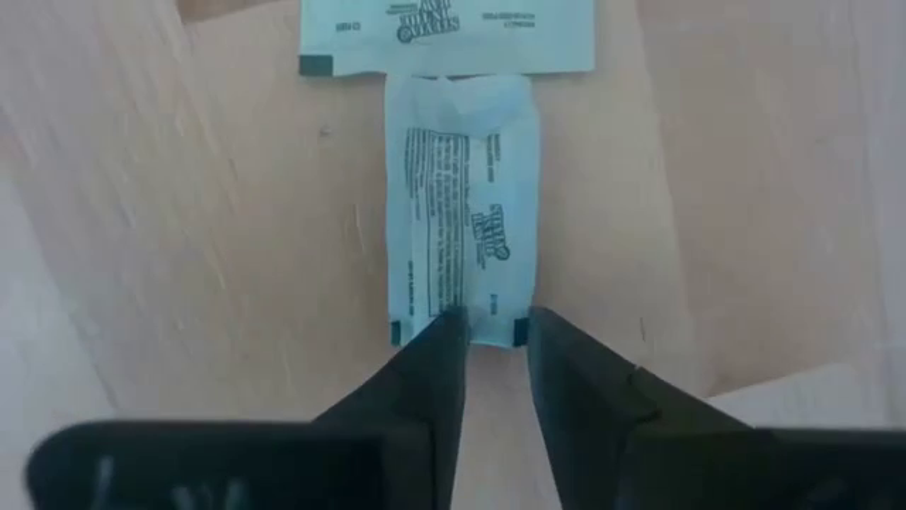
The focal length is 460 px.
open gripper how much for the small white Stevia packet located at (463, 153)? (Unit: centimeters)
Roughly 3.1 cm.
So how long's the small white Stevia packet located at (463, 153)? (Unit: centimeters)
Approximately 4.7 cm.
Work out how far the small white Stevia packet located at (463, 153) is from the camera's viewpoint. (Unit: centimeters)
9.4 cm.
